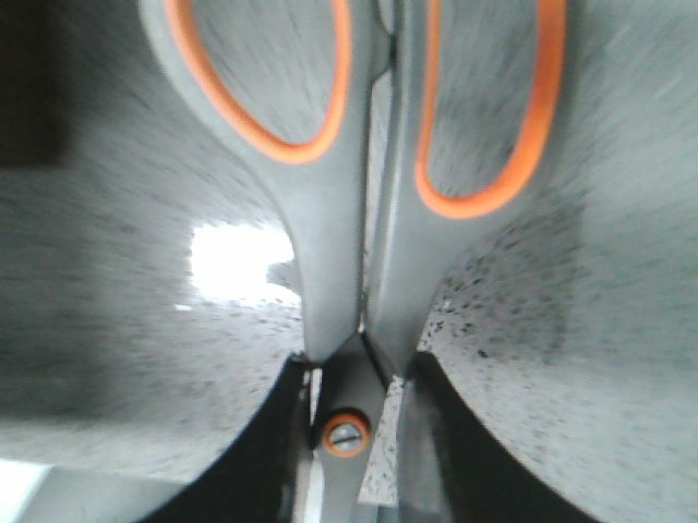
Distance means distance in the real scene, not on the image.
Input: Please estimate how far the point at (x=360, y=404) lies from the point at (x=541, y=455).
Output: About 141 mm
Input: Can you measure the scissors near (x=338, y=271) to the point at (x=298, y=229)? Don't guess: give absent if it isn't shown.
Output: About 12 mm
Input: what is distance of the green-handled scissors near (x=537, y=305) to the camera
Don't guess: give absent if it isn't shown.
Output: absent
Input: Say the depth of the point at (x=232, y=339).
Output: About 225 mm
